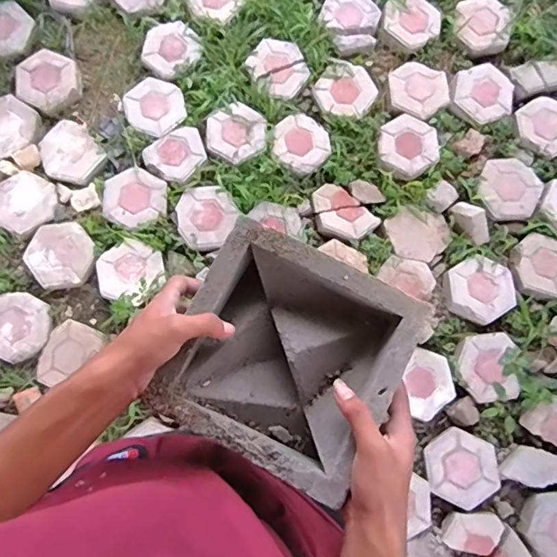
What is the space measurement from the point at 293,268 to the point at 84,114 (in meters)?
1.430

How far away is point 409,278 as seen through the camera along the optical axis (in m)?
1.562

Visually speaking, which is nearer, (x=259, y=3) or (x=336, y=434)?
(x=336, y=434)

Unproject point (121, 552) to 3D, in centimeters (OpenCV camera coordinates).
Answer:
(-8.8, 15.3, 27.0)

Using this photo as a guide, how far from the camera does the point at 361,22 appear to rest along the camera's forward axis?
1731 mm

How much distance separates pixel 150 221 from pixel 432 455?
109.5 cm

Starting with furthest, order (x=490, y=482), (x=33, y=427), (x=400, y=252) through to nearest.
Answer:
1. (x=400, y=252)
2. (x=490, y=482)
3. (x=33, y=427)

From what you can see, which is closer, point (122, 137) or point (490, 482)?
point (490, 482)

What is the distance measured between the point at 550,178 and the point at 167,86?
50.67 inches

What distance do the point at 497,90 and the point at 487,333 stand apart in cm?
80.9

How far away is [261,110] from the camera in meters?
1.650

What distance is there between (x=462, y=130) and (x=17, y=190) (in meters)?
1.448

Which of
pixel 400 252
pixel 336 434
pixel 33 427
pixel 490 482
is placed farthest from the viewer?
pixel 400 252

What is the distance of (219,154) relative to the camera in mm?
1623

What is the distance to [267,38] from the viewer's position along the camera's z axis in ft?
5.567

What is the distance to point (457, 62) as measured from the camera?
1744mm

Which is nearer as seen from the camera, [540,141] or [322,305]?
[322,305]

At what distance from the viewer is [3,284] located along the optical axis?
1437 millimetres

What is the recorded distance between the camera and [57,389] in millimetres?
408

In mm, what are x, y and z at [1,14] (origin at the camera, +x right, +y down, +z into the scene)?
(-937, -886, 1629)

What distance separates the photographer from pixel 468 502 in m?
1.415

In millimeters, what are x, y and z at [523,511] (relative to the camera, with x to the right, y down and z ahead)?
(693, 665, 1448)

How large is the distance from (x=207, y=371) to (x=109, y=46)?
1.595m
